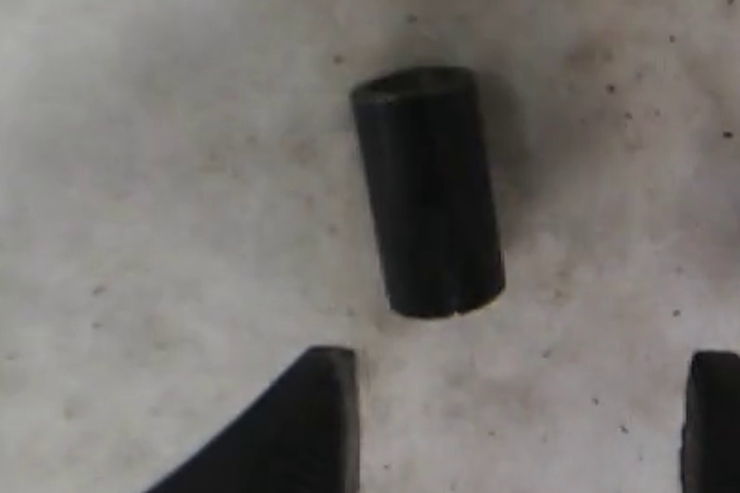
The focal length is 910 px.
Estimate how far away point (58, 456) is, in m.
0.148
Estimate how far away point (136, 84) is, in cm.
13.4
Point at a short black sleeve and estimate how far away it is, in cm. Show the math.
Position in the image: (429, 191)
Opposite edges: (369, 202), (490, 182)
Size in pixels = sqrt((490 - 369)^2 + (202 - 182)^2) = 123 px
True size: about 1.7 cm
Distance = focal length * true size / size in pixels = 910 * 1.7 / 123 = 12.6 cm
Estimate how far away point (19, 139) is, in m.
0.135
